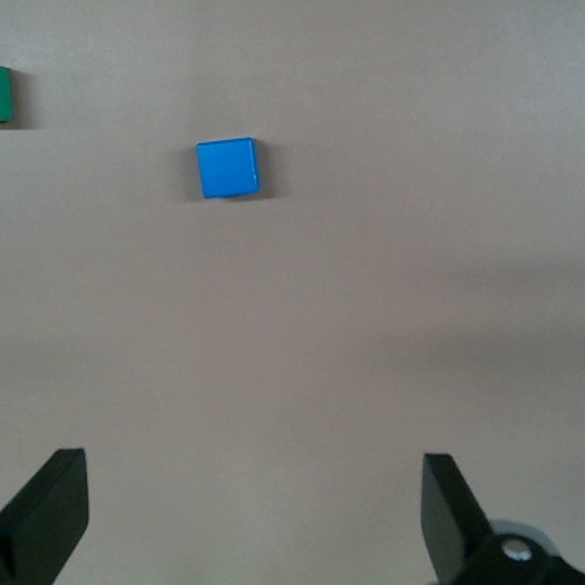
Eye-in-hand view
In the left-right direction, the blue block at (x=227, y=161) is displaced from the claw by 5 cm left.
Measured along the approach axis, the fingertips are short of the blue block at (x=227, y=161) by 36 cm.
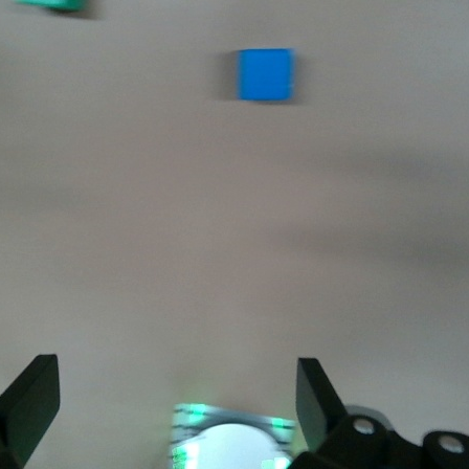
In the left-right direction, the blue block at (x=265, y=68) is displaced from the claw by 7 cm right.
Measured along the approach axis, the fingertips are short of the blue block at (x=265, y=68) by 26 cm.
